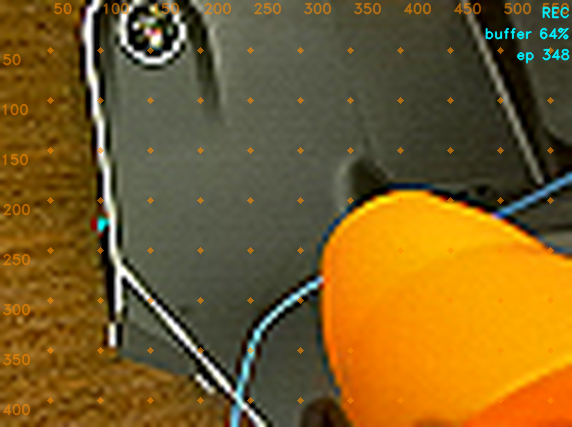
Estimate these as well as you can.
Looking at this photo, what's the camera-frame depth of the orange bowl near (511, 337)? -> 12.0 cm
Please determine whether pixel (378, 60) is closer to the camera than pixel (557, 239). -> no
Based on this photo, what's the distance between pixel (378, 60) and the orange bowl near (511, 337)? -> 45.5 cm
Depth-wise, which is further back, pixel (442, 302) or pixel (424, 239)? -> pixel (424, 239)
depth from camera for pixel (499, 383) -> 11.3 cm
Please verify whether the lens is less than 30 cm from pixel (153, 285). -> no
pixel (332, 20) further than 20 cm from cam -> yes
